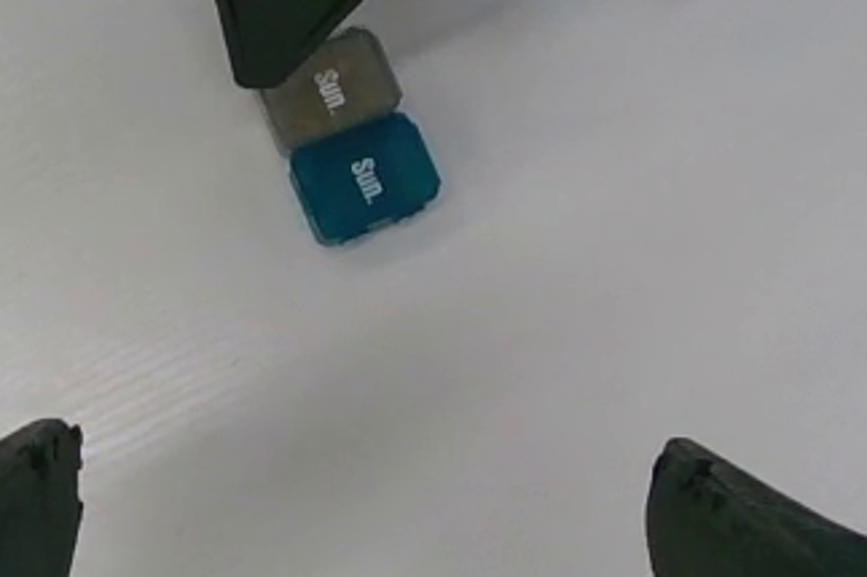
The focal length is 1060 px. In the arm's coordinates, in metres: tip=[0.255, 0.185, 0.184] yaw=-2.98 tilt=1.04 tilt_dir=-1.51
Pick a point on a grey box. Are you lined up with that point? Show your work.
Grey box: pixel (347, 87)
Where the gripper would land if it went straight down: (268, 476)
Offset right in the picture ~ 0.018 m
Offset up in the picture ~ 0.112 m
Picture right, in the arm's axes = (cos(yaw), sin(yaw)) = (cos(-2.98), sin(-2.98)) = (-0.987, -0.161)
Picture up, in the arm's axes = (-sin(yaw), cos(yaw)) = (0.161, -0.987)
Move = offset right * picture right + offset up * picture up = 0.018 * (-0.987, -0.161) + 0.112 * (0.161, -0.987) = (0.000, -0.113) m
Target = tip + move = (0.255, 0.185) + (0.000, -0.113) = (0.255, 0.072) m
Length of the move = sqrt(0.000**2 + (-0.113)**2) = 0.113 m
Lined up (within 0.02 m)? 0.113 >= 0.02, so no
